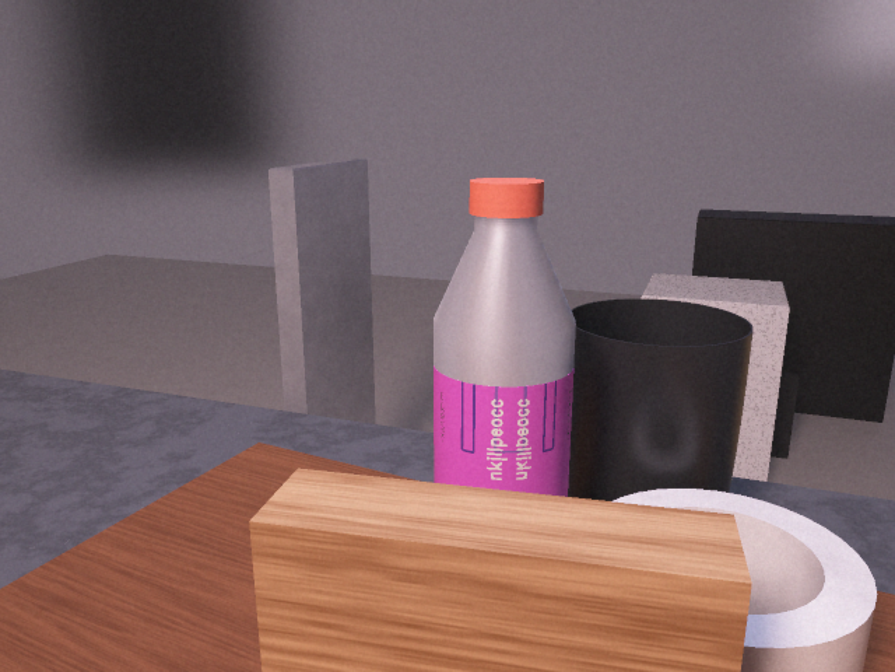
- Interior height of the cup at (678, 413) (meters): 0.109
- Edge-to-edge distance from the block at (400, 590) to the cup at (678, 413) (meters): 0.127
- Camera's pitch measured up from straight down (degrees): 73
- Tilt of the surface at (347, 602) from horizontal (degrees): 90
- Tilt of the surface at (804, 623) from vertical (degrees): 90
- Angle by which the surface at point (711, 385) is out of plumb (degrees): 1
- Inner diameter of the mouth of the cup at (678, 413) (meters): 0.090
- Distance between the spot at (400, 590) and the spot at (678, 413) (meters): 0.186
